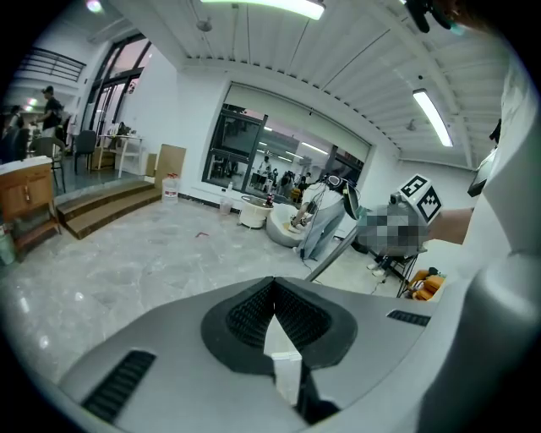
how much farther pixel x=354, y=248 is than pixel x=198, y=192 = 0.57 m
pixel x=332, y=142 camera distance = 2.46 m
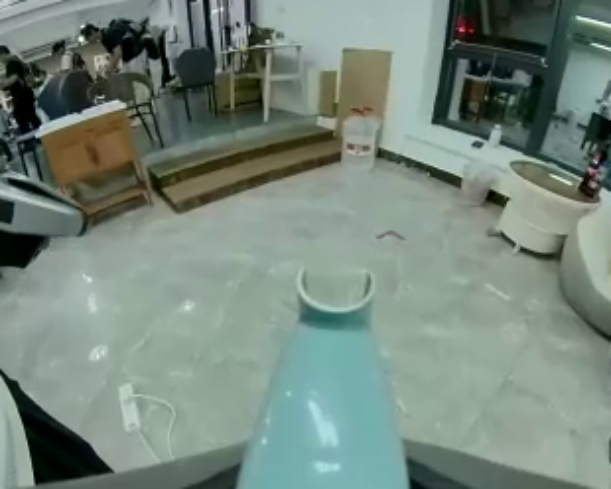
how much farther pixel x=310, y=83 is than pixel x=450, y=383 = 2.18 m
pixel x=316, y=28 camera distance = 2.87 m
